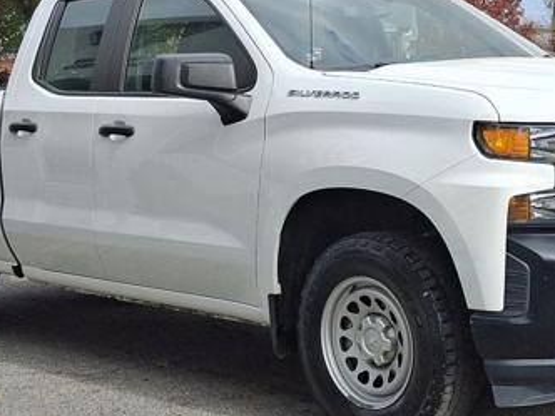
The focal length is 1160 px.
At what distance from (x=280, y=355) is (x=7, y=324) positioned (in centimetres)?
305

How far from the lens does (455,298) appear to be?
4360mm

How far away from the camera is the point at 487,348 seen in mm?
4188

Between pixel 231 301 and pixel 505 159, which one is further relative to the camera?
pixel 231 301

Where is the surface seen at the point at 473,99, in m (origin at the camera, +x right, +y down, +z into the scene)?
(0.71, -0.39, 4.17)

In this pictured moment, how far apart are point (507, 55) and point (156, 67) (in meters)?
1.74

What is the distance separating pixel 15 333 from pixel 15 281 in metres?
2.02

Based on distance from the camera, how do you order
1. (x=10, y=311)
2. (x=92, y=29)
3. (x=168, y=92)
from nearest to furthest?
1. (x=168, y=92)
2. (x=92, y=29)
3. (x=10, y=311)

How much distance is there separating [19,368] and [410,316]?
276 cm

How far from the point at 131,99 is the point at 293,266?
1228 millimetres

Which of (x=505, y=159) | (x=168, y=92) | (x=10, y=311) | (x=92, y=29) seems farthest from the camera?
(x=10, y=311)

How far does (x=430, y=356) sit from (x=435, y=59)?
5.04 feet

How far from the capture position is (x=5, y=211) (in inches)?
249

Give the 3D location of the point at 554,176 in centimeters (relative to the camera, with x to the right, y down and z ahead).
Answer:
(97, -11, 405)

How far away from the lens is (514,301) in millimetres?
4118

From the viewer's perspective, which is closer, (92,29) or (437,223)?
(437,223)

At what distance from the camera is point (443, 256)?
173 inches

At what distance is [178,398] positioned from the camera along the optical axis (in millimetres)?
5563

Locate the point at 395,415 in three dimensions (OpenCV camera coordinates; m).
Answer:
(0.46, 0.80, 4.51)

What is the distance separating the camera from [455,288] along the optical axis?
4363 millimetres

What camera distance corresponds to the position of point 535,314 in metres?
4.08

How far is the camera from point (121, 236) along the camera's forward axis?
560 centimetres

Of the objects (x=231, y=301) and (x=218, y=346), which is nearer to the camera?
(x=231, y=301)
